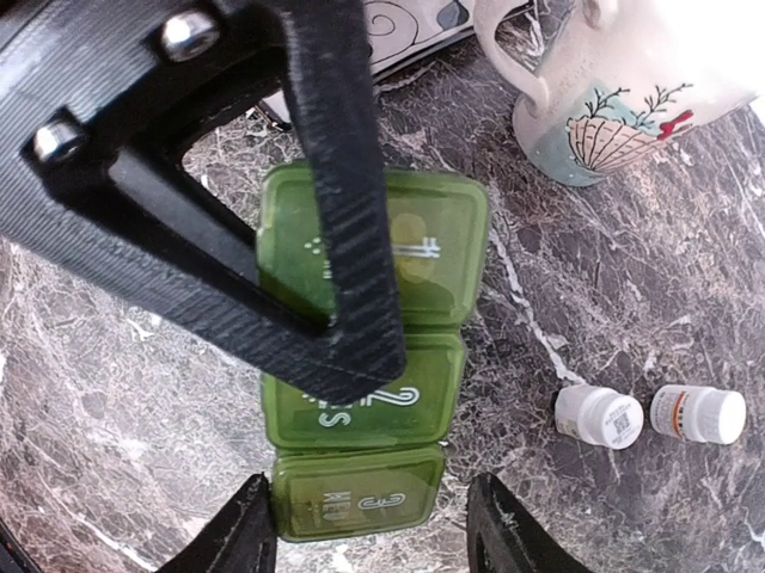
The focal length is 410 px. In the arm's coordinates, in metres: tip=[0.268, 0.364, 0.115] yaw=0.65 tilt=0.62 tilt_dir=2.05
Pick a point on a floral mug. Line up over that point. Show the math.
Floral mug: at (636, 72)
Where the gripper would land: (372, 494)
Error right in the picture ~ 0.102 m
Error up in the picture ~ 0.136 m
Picture right, in the arm's axes = (cos(yaw), sin(yaw)) = (cos(0.65), sin(0.65)) = (0.796, 0.605)
Picture up, in the arm's axes = (-sin(yaw), cos(yaw)) = (-0.605, 0.796)
Move = error right * picture right + error up * picture up = 0.102 * (0.796, 0.605) + 0.136 * (-0.605, 0.796) = (-0.001, 0.170) m
New position = tip + move = (0.268, 0.364) + (-0.001, 0.170) = (0.267, 0.534) m
Length of the move = sqrt((-0.001)**2 + 0.170**2) = 0.170 m
Lined up to begin with (within 0.02 m)? 0.170 >= 0.02, so no
